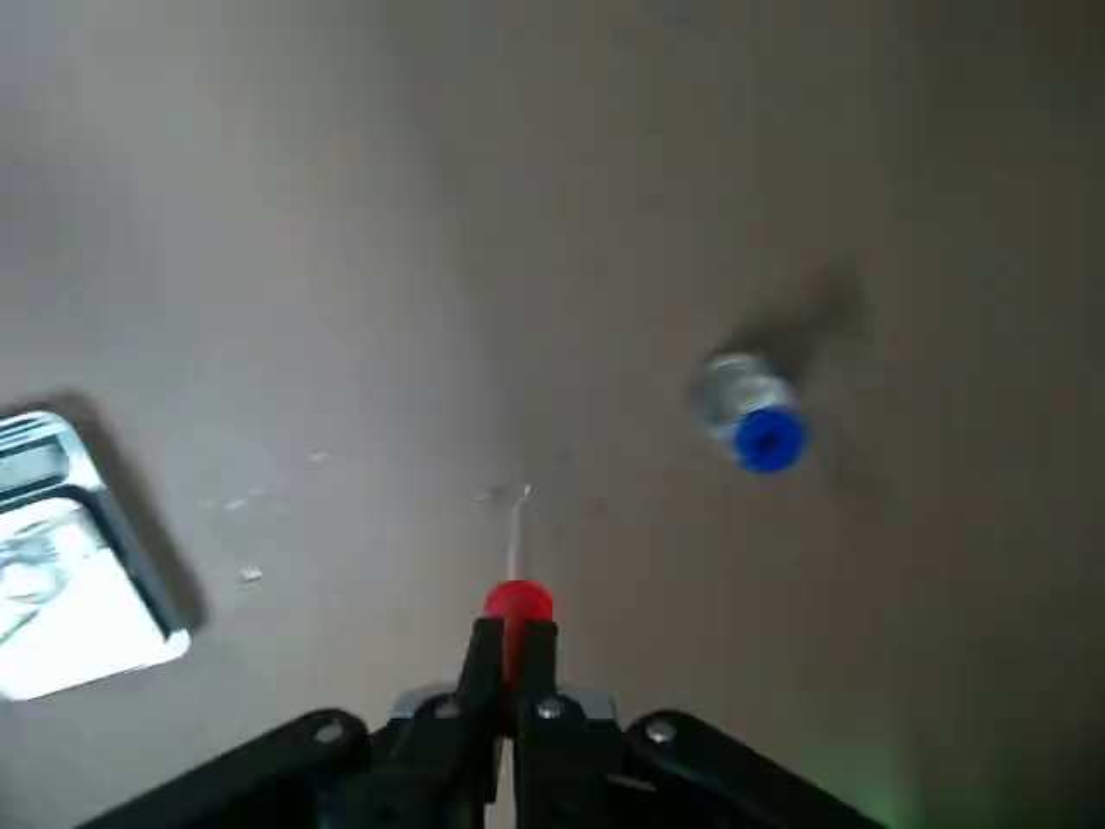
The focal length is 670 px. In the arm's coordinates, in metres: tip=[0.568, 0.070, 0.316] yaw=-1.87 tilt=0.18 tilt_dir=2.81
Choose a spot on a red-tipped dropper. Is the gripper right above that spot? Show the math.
Red-tipped dropper: at (517, 598)
Where the gripper would land: (545, 363)
Offset right in the image ≈ 0.000 m
Offset up in the image ≈ 0.008 m, after correcting for the viewing angle (in raw pixels, the point is below the landing spot)
Image right, in the arm's axes = (cos(yaw), sin(yaw)) = (cos(-1.87), sin(-1.87)) = (-0.295, -0.956)
Image up, in the arm's axes = (-sin(yaw), cos(yaw)) = (0.956, -0.295)
Move = offset right × image right + offset up × image up = 0.000 × (-0.295, -0.956) + 0.008 × (0.956, -0.295) = (0.008, -0.002) m
Goal = tip + move = (0.568, 0.070) + (0.008, -0.002) = (0.576, 0.068) m
Length of the move = √(0.008² + (-0.002)²) = 0.008 m
Lined up (within 0.02 m)? 0.008 < 0.02, so yes
